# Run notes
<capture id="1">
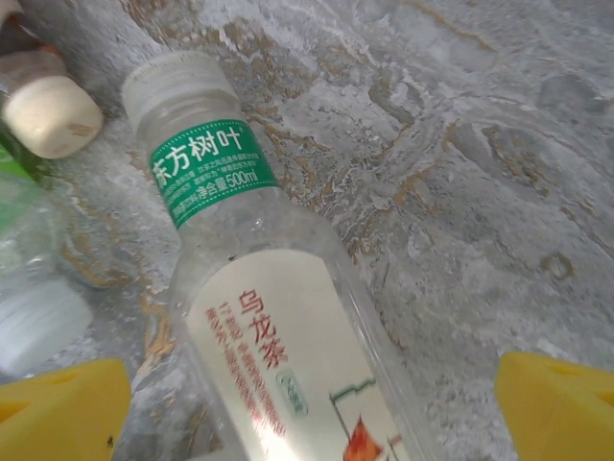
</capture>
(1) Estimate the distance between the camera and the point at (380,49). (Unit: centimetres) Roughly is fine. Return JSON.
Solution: {"estimate_cm": 17}
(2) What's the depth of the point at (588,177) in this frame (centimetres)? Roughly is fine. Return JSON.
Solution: {"estimate_cm": 17}
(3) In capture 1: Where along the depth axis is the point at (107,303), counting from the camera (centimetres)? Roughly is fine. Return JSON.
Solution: {"estimate_cm": 17}
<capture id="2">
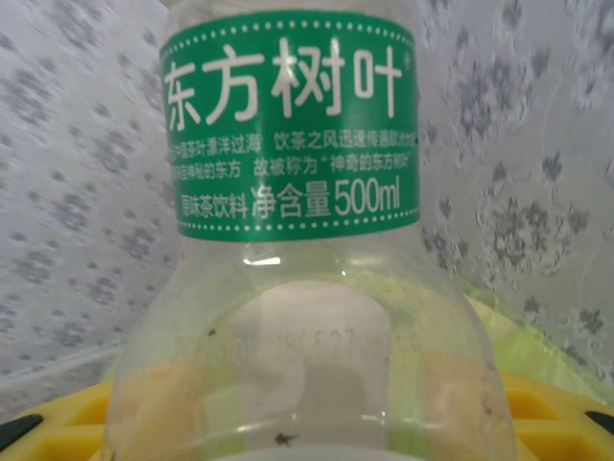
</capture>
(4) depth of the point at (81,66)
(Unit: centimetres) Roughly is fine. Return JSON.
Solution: {"estimate_cm": 35}
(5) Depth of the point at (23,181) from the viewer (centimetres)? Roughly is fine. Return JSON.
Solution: {"estimate_cm": 38}
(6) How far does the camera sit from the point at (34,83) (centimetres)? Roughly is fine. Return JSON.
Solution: {"estimate_cm": 34}
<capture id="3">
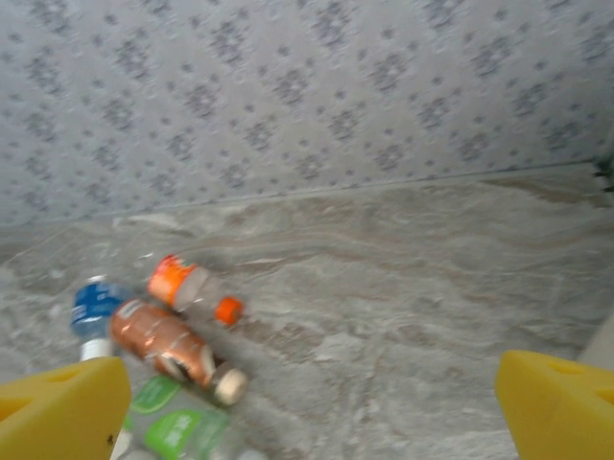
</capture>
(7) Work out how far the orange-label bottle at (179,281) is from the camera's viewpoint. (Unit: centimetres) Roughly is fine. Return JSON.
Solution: {"estimate_cm": 44}
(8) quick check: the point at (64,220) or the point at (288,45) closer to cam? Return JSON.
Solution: {"estimate": "point at (288,45)"}
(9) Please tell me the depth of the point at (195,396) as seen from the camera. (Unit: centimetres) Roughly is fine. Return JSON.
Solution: {"estimate_cm": 35}
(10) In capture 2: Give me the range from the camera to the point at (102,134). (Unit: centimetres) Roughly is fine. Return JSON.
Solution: {"estimate_cm": 39}
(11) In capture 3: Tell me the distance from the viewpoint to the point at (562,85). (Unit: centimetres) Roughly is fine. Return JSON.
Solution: {"estimate_cm": 45}
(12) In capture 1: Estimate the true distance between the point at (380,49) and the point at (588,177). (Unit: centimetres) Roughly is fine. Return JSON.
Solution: {"estimate_cm": 11}
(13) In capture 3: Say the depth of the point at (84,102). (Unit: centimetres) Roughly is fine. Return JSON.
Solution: {"estimate_cm": 47}
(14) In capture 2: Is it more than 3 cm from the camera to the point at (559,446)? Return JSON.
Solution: {"estimate": true}
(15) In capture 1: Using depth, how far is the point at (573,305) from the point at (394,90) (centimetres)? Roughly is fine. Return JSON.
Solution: {"estimate_cm": 12}
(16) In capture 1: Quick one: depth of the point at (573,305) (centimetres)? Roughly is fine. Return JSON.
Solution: {"estimate_cm": 16}
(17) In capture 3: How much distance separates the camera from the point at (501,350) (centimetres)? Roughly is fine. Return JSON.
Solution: {"estimate_cm": 38}
